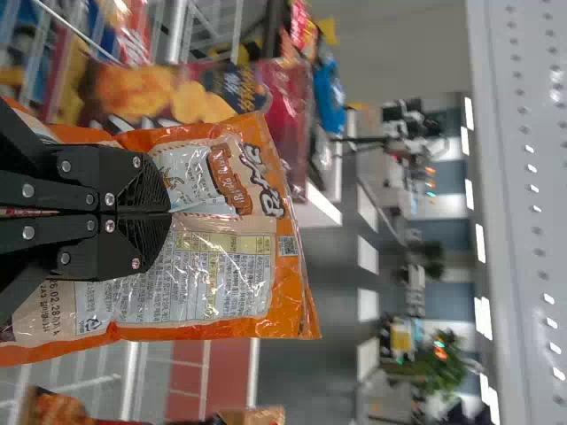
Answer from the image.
Measured from the camera, the farther of the spot at (327, 118) and the spot at (517, 401) is the spot at (327, 118).
The straight-line distance between the spot at (460, 71) and the spot at (517, 401) is 2.160 m.
A string stretched from the spot at (414, 74) to the spot at (72, 87) would measure 2.111 m.
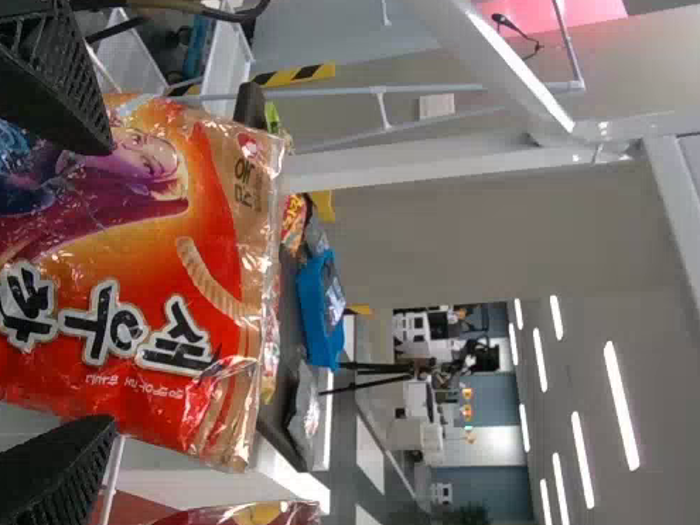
Measured from the camera, the farther of the spot at (536, 214) and the spot at (265, 409) is the spot at (536, 214).
The straight-line distance between the spot at (536, 214) and the spot at (300, 184) is 1.717 m.
A string stretched from the spot at (132, 514) to the spot at (147, 169) would measure 2.013 m.
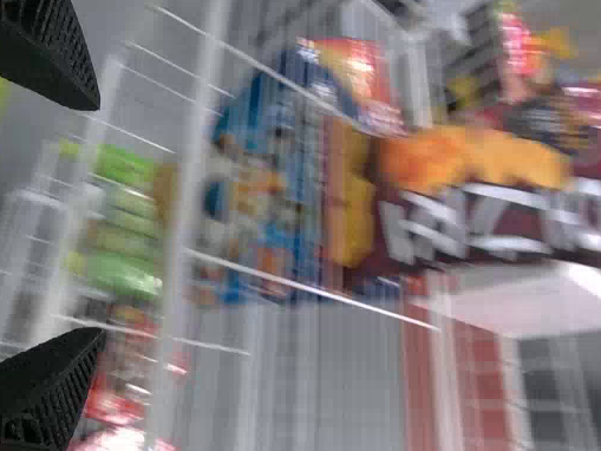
Measured from the camera, the farther of the spot at (528, 69) and the spot at (138, 181) is the spot at (528, 69).
The straight-line distance between the spot at (528, 69) and the spot at (282, 95) is 1.111 m.
A string stretched from the spot at (138, 181) to the spot at (468, 242) would measure 0.612 m.
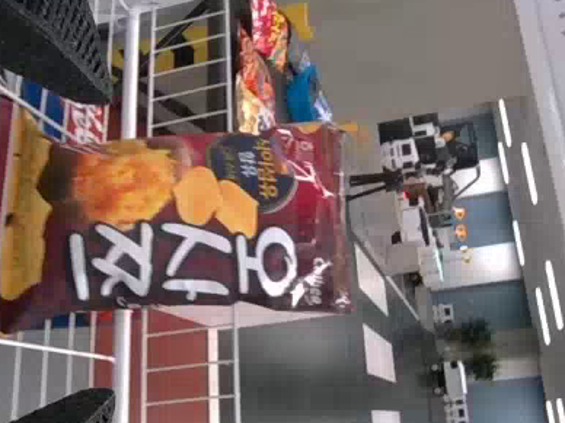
Measured from the camera, the farther of the spot at (440, 57) and the spot at (69, 10) is the spot at (440, 57).
The straight-line distance between the spot at (83, 265) and the spot at (488, 45) is 2.073 m.
A string stretched from the spot at (31, 189) to the spot at (440, 57) would measure 2.040 m.
